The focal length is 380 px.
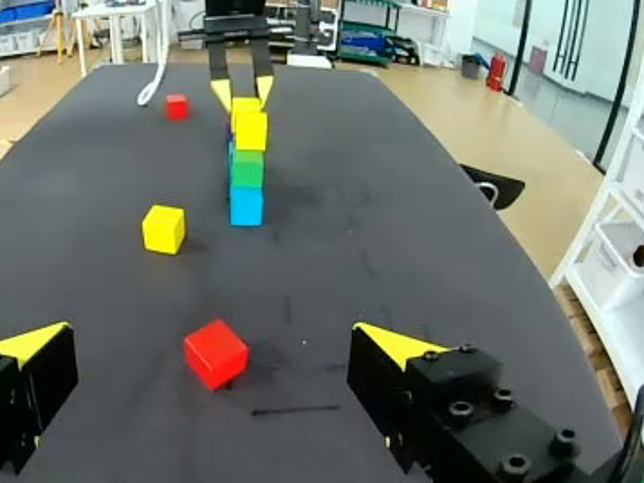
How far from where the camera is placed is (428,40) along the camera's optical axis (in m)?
4.466

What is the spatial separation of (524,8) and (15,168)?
508.8cm

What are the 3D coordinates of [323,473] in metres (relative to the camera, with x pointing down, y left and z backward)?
(0.146, -0.010, -0.209)

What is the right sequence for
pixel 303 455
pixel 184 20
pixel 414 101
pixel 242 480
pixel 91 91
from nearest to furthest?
1. pixel 242 480
2. pixel 303 455
3. pixel 91 91
4. pixel 414 101
5. pixel 184 20

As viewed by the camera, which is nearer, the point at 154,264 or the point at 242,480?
the point at 242,480

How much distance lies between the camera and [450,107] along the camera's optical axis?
319.5 centimetres

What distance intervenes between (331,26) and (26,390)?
4107 mm

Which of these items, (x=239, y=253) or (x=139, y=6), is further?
(x=139, y=6)

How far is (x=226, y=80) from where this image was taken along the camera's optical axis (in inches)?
15.30

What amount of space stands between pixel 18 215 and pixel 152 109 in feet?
1.046

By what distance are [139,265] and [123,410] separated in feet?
0.457

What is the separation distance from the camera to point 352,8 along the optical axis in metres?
3.848

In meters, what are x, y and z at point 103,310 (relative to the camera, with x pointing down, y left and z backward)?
(0.060, 0.167, -0.262)

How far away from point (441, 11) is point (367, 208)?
490.3cm

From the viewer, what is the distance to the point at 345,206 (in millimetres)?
430

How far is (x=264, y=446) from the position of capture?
0.710 ft

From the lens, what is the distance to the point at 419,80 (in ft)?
12.259

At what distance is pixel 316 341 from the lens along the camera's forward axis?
0.943 feet

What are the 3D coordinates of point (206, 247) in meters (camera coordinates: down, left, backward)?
(0.007, 0.106, -0.341)

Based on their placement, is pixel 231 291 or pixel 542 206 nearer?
pixel 231 291

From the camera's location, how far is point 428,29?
14.348ft

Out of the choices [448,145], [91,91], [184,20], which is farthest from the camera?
[184,20]

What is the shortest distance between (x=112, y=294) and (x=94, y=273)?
0.032 meters
